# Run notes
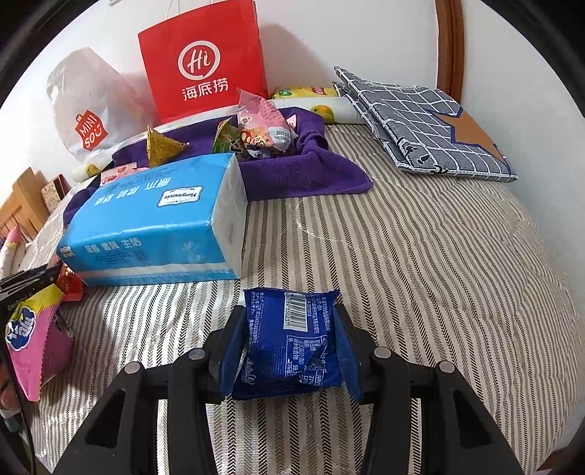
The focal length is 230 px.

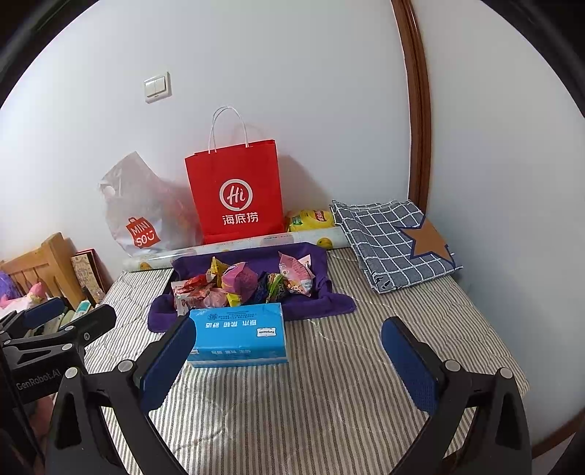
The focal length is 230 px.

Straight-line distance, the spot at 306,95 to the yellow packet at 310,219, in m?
Roughly 0.367 meters.
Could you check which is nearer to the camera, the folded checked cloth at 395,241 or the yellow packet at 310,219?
The folded checked cloth is the nearer one.
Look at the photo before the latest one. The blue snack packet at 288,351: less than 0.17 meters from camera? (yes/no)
Yes.
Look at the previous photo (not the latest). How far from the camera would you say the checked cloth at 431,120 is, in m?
Its depth is about 0.279 meters.
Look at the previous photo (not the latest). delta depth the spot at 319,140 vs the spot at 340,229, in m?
Close to 0.040 meters.
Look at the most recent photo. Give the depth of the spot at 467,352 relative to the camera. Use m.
Looks like 0.268 meters.
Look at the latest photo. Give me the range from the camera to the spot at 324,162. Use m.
It's 0.631 meters away.
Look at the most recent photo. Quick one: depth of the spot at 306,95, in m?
It's about 0.522 meters away.
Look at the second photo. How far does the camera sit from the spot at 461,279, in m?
Its depth is about 0.509 meters.
